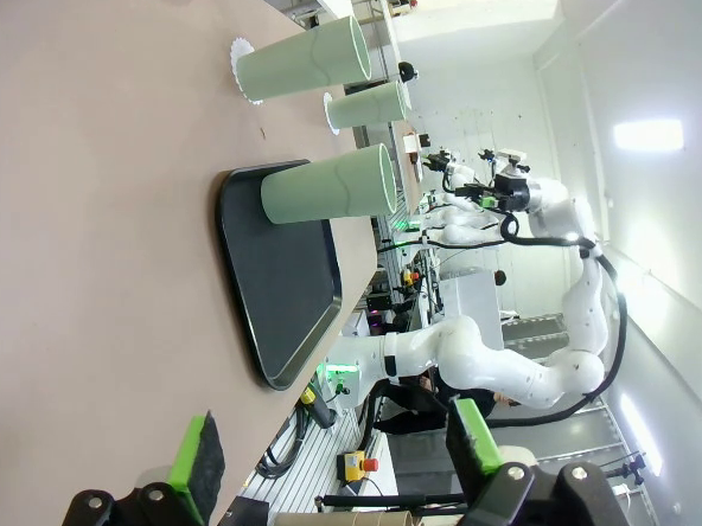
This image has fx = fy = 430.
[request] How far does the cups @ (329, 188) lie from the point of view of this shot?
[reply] It's roughly 494 mm from the lens.
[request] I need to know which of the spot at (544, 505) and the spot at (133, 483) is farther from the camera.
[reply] The spot at (133, 483) is further.
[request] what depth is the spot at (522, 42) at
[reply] 3880 mm.
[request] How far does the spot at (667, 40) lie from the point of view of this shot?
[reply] About 1854 mm.
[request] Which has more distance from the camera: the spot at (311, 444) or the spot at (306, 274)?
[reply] It would be the spot at (311, 444).
